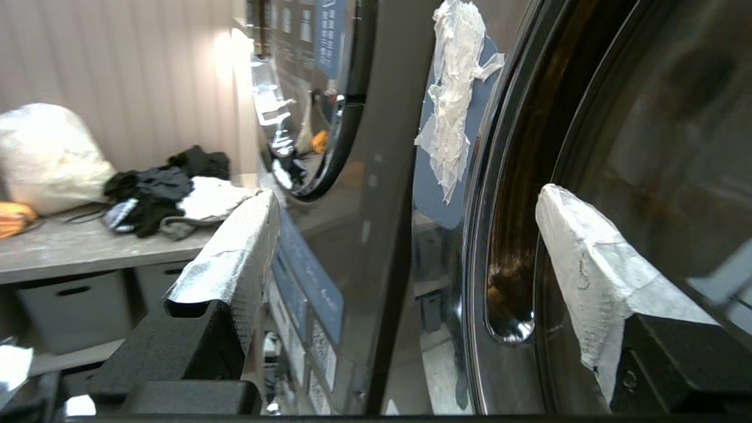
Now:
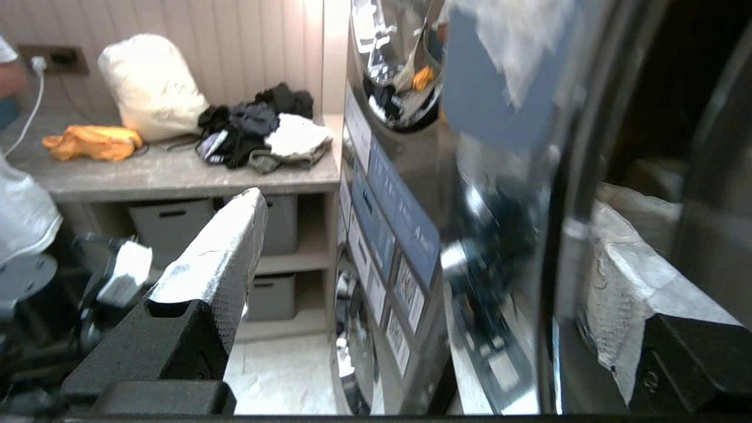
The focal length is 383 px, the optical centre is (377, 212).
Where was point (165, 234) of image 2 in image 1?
[65, 315]
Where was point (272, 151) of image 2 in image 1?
[186, 216]
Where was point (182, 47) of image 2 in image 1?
[83, 116]
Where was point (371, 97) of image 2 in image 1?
[276, 163]
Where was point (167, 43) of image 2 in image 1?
[66, 111]
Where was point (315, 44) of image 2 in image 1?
[228, 107]
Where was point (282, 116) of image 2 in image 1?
[196, 179]
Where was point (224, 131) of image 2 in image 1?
[133, 199]
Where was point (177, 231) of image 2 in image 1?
[80, 310]
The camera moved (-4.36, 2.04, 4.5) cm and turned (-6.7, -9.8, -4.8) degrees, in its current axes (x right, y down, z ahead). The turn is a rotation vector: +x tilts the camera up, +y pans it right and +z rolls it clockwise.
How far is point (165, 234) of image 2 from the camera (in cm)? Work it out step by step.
Same point in image 1: (65, 315)
Lens distortion: small
Without the rotation = (65, 315) rotated by (6.7, 9.8, 4.8) degrees = (161, 239)
Shift in y = 239 - 234 = 5 px, too small to triangulate
Estimated depth ≈ 123.4 cm
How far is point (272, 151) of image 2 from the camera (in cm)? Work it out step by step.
Same point in image 1: (186, 216)
Lens distortion: small
Without the rotation = (186, 216) rotated by (6.7, 9.8, 4.8) degrees = (263, 160)
Shift in x = 263 - 272 = -9 px, too small to triangulate
Estimated depth ≈ 115.4 cm
